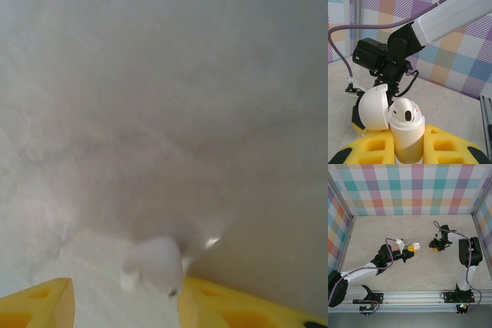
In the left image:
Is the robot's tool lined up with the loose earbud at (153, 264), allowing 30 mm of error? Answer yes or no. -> yes
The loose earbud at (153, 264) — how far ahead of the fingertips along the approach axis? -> 0.5 cm from the fingertips.
